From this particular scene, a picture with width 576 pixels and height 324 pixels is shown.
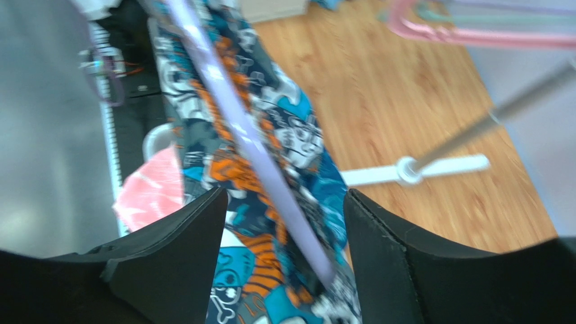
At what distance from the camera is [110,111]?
0.572 metres

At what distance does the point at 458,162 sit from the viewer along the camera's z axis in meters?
0.624

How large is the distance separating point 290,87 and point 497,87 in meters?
0.533

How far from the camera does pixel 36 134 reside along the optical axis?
56.3 cm

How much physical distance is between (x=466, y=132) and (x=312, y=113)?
24.3 cm

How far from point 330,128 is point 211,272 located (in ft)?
1.754

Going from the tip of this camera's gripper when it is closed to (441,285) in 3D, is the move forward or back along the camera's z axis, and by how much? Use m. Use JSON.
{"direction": "back", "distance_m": 0.094}

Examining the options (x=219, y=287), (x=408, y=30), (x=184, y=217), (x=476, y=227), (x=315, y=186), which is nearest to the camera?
(x=184, y=217)

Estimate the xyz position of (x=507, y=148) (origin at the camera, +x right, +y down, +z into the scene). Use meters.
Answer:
(0.521, -0.030, 0.670)

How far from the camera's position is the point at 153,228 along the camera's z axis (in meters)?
0.093

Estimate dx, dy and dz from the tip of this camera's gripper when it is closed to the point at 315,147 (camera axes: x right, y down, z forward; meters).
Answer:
(0.051, -0.038, 0.320)

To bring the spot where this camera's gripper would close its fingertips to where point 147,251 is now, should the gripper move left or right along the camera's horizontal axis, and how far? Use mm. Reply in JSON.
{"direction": "left", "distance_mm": 33}

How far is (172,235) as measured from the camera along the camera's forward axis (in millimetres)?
86

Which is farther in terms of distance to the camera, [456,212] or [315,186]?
[456,212]

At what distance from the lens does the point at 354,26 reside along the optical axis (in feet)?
2.343

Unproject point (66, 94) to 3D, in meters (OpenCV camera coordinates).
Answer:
(-0.446, -0.136, 0.588)

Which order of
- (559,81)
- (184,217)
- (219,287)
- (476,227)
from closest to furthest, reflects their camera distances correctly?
(184,217), (559,81), (219,287), (476,227)

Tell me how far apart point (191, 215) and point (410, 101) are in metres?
0.676

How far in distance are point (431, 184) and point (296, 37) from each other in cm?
45.1

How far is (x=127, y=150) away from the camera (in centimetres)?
55.5

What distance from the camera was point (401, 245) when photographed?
0.077m

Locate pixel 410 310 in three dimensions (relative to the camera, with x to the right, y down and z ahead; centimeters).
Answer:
(3.1, 3.6, 7.0)

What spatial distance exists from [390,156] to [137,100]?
54.0 cm

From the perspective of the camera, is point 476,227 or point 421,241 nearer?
point 421,241

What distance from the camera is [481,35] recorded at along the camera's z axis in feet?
0.921

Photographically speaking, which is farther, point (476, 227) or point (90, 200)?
point (476, 227)

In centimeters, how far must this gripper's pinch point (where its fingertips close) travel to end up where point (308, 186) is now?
31.4
